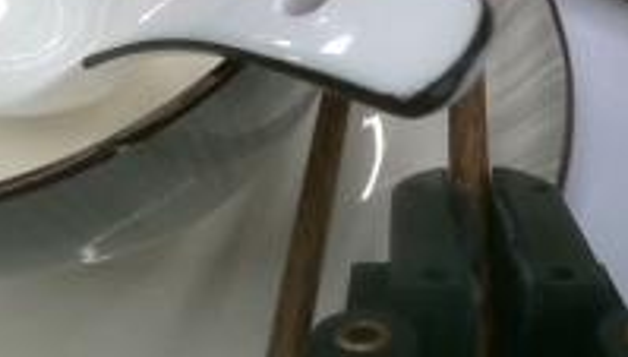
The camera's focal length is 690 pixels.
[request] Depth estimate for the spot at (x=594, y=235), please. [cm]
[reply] The camera is 14.8cm from the spot at (x=594, y=235).
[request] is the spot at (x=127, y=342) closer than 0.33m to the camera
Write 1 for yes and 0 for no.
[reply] 1
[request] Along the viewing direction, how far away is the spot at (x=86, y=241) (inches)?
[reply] Approximately 4.1in.
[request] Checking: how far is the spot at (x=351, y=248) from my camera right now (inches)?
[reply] 5.7in.
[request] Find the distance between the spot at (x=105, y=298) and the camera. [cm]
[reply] Maybe 15.0cm.
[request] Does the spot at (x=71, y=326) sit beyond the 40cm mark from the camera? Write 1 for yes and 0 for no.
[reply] 0
